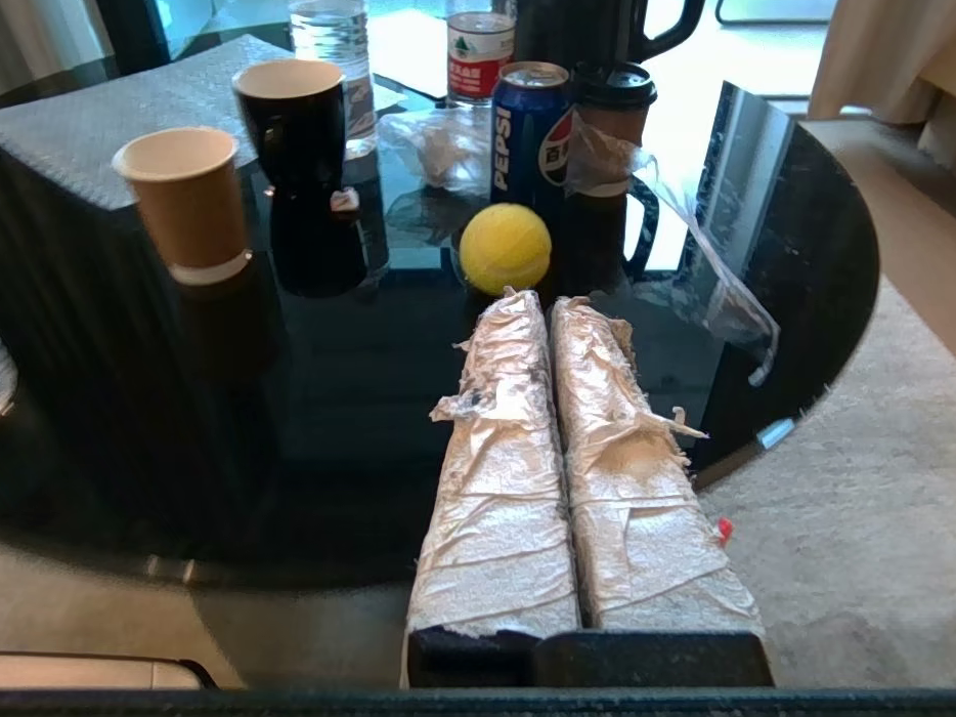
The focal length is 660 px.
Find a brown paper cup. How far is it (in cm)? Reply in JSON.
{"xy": [186, 203], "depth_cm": 44.9}
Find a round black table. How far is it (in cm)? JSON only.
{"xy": [813, 242], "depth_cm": 56.0}
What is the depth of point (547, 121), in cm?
51.7
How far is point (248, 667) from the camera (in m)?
0.71
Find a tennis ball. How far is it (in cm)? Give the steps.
Pixel: (505, 248)
Edge pixels: (460, 258), (549, 238)
Size in the image = sqrt((549 - 460)^2 + (258 - 238)^2) = 91 px
Actual size ≈ 6.6 cm
Depth = focal length * actual size / size in the image = 660 * 6.6 / 91 = 47.9 cm
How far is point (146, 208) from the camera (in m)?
0.45
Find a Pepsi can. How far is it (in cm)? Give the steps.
Pixel: (530, 139)
Edge pixels: (492, 142), (567, 145)
Size in the image = sqrt((567 - 492)^2 + (145 - 142)^2) = 75 px
Actual size ≈ 6.2 cm
Depth = focal length * actual size / size in the image = 660 * 6.2 / 75 = 54.6 cm
